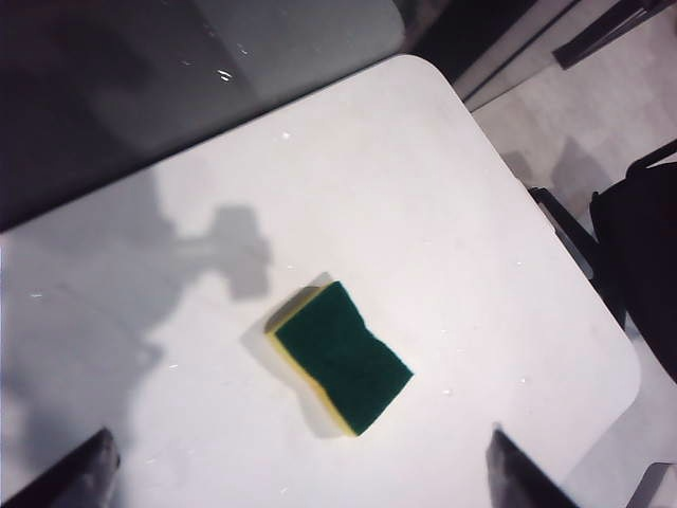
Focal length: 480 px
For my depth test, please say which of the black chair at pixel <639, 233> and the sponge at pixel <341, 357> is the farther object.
black chair
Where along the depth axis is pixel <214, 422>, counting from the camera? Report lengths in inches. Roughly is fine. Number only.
14
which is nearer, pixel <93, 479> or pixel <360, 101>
pixel <93, 479>
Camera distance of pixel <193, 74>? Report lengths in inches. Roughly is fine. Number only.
16
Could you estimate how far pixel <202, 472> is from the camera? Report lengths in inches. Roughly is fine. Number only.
13
